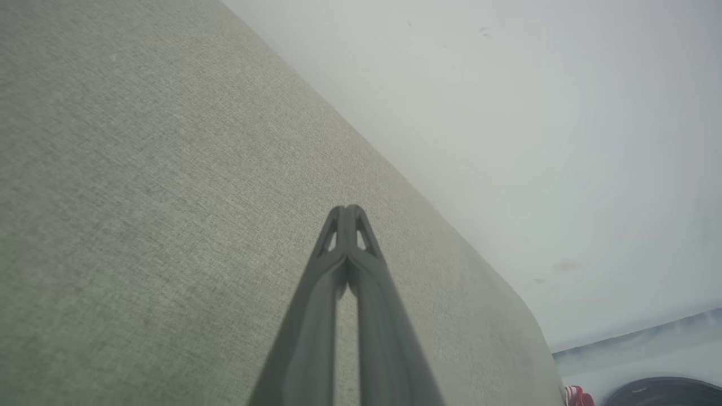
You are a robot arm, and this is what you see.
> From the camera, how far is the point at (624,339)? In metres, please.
1.015 m
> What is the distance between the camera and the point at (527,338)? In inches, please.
18.5 in
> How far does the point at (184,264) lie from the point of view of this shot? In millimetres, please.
155 mm
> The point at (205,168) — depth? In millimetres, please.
194 mm
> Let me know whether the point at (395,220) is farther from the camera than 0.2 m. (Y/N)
Y
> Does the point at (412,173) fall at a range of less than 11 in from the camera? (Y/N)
N
